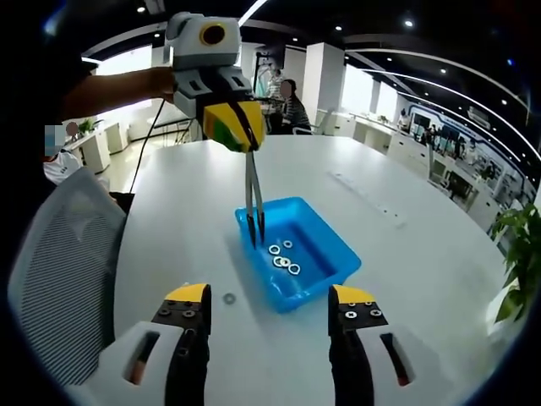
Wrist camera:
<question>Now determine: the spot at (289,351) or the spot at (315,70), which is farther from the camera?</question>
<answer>the spot at (315,70)</answer>
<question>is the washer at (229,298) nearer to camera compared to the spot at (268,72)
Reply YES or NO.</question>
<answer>YES</answer>
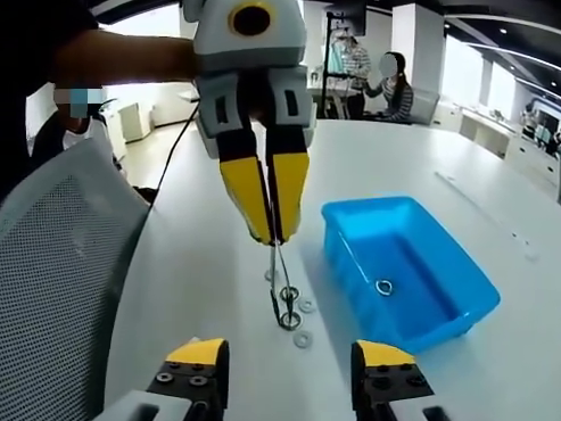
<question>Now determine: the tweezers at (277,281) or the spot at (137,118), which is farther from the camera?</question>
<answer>the spot at (137,118)</answer>
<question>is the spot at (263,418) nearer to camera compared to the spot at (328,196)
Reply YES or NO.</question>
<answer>YES</answer>
